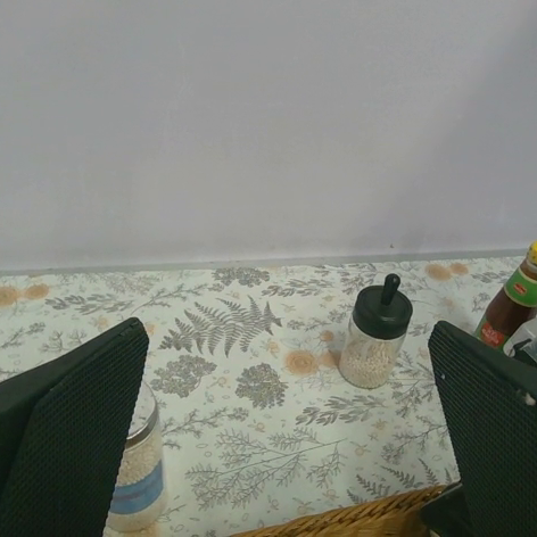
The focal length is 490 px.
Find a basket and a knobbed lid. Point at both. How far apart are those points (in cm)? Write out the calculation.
Basket: pixel (383, 517), depth ≈ 40.4 cm
Knobbed lid: pixel (383, 306), depth ≈ 52.3 cm
Gap across the image ≈ 16.7 cm
Depth gap = 52.3 - 40.4 = 11.9 cm
Straight-line distance = √(gap across the image² + depth gap²) = √(16.7² + 11.9²) = 20.5 cm
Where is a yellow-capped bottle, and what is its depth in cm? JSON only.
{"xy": [513, 306], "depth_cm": 53.4}
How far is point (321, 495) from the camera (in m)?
0.47
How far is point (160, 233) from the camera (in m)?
0.68
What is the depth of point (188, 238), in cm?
69.9
